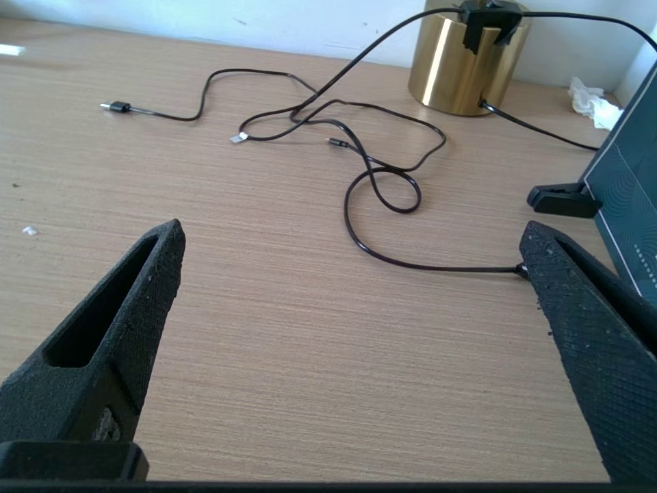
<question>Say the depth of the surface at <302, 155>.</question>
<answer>approximately 45.0 centimeters</answer>
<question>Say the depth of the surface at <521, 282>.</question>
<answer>approximately 36.7 centimeters</answer>
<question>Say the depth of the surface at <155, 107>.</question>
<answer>approximately 48.4 centimeters</answer>
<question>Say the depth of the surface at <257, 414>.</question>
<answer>approximately 27.1 centimeters</answer>
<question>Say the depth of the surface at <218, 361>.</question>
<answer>approximately 29.2 centimeters</answer>
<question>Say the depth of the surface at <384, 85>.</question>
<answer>approximately 56.4 centimeters</answer>
